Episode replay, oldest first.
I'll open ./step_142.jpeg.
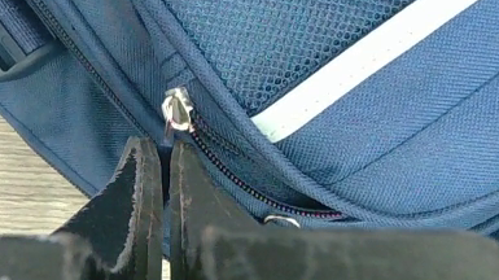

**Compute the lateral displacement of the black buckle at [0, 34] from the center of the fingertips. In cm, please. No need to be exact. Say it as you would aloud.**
six centimetres to the left

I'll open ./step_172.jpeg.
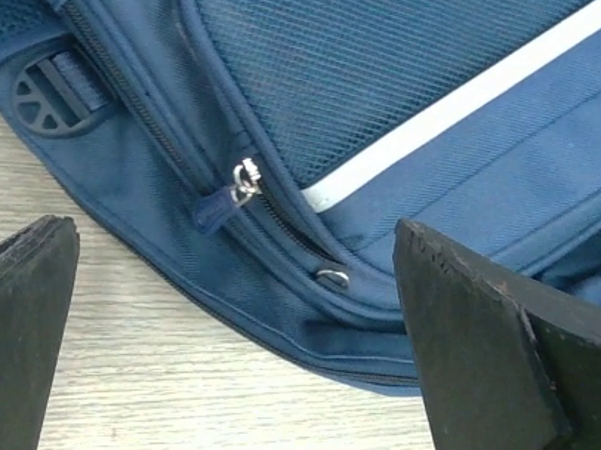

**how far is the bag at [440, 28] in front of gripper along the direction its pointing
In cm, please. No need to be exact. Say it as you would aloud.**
seven centimetres

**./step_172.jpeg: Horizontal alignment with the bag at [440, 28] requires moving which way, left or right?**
right

